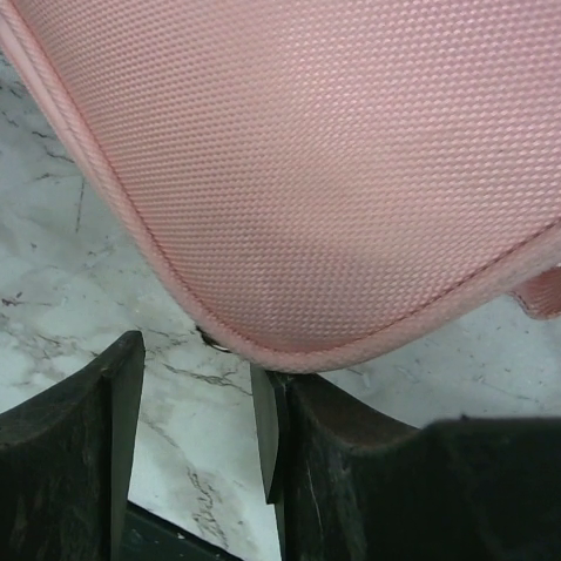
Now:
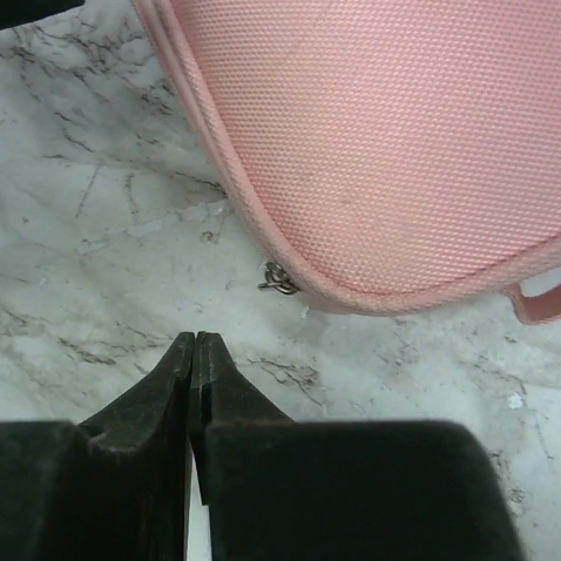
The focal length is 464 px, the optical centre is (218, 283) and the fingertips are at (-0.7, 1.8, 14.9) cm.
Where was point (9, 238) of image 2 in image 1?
[25, 267]
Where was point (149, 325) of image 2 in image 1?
[169, 324]
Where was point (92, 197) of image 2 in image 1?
[85, 208]
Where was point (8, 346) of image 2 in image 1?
[50, 368]
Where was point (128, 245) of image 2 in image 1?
[130, 249]
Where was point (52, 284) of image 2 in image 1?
[72, 302]
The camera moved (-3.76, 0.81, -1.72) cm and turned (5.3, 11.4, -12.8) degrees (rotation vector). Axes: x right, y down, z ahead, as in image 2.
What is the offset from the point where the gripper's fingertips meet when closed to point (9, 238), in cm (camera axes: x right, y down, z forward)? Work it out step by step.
In image 1: (25, 267)
Lens distortion: small
Corrected for the turn = (25, 267) rotated by (-5.3, -11.4, 12.8) degrees = (-88, 252)
Shift in x = -88 - 9 = -97 px
Pixels from centre = -88 - 218 = -306 px
Depth = (focal length * move right - pixels from centre * move ahead) / shift = (464 * (-3.76) - (-306) * (-1.72)) / (-97) = (-1744.64 - 526.32) / (-97) = -2270.96 / (-97) = 23.4 cm
Right of the camera = (x - centre x) * depth / focal length = (9 - 218) * 23.4 / 464 = -10.5 cm
Down from the camera = (y - centre y) * depth / focal length = (238 - 283) * 23.4 / 464 = -2.3 cm
From the fingertips = (right, down, depth) - fingertips = (-10.5, -2.3, 23.4) - (-0.7, 1.8, 14.9) = (-9.8, -4.1, 8.5) cm
If I closed now, would that point be between the fingertips? no
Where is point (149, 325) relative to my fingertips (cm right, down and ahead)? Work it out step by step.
In image 1: (169, 324)
Lens distortion: small
Corrected for the turn = (169, 324) rotated by (-5.3, -11.4, 12.8) degrees = (58, 347)
Shift in x = 58 - 149 = -91 px
Pixels from centre = 58 - 218 = -160 px
Depth = (focal length * move right - pixels from centre * move ahead) / shift = (464 * (-3.76) - (-160) * (-1.72)) / (-91) = (-1744.64 - 275.2) / (-91) = -2019.84 / (-91) = 22.2 cm
Right of the camera = (x - centre x) * depth / focal length = (149 - 218) * 22.2 / 464 = -3.3 cm
Down from the camera = (y - centre y) * depth / focal length = (325 - 283) * 22.2 / 464 = 2.0 cm
From the fingertips = (right, down, depth) - fingertips = (-3.3, 2.0, 22.2) - (-0.7, 1.8, 14.9) = (-2.6, 0.2, 7.3) cm
If I closed now, would that point be between the fingertips? no
